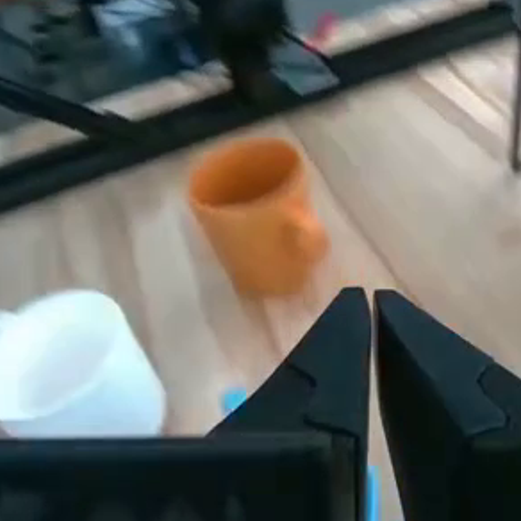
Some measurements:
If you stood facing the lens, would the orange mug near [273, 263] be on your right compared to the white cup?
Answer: No.
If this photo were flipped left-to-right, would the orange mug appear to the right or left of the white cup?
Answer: Left.
